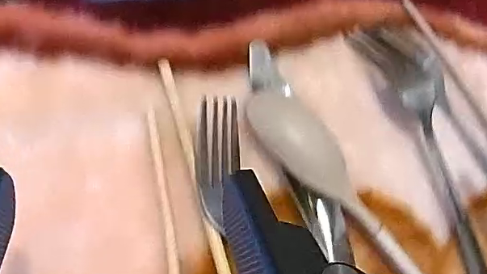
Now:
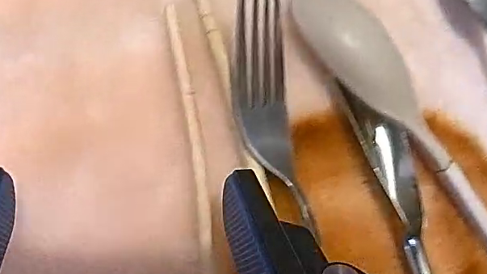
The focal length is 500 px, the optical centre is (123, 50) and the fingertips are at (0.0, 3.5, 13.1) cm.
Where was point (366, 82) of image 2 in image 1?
[308, 167]
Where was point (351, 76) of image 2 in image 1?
[295, 163]
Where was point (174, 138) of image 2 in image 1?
[151, 210]
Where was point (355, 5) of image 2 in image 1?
[301, 106]
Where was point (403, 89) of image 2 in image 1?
[340, 172]
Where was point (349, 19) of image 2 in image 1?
[294, 118]
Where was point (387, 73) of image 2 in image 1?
[326, 160]
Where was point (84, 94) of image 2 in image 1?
[82, 174]
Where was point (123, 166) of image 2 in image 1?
[110, 231]
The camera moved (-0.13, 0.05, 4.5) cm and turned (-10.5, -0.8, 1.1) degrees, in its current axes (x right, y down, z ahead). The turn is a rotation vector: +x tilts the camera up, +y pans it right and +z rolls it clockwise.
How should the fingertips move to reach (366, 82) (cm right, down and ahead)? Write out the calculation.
Match in image 1: (308, 167)
Lens distortion: too large to triangulate
Depth ~ 14.6 cm
Right of the camera ~ 7.7 cm
Down from the camera ~ 1.0 cm
From the fingertips = (right, down, depth) - fingertips = (7.7, 1.0, 14.6) - (0.0, 3.5, 13.1) = (7.7, -2.5, 1.5) cm
Is that point where the fingertips would close? no
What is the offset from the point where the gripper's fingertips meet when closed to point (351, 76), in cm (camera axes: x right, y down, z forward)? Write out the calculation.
Match in image 1: (295, 163)
Lens distortion: too large to triangulate
Depth ~ 14.7 cm
Right of the camera ~ 7.3 cm
Down from the camera ~ 0.8 cm
From the fingertips = (right, down, depth) - fingertips = (7.3, 0.8, 14.7) - (0.0, 3.5, 13.1) = (7.3, -2.7, 1.6) cm
Is that point where the fingertips would close? no
